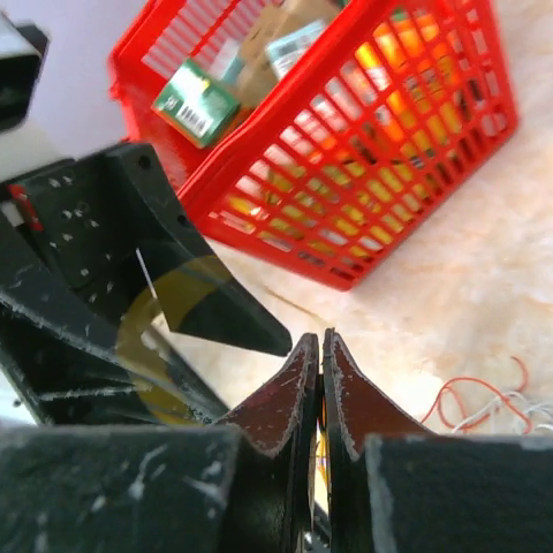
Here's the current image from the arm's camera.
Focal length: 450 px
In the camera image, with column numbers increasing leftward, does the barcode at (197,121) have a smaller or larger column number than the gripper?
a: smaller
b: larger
b
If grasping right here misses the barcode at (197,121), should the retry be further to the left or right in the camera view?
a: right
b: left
b
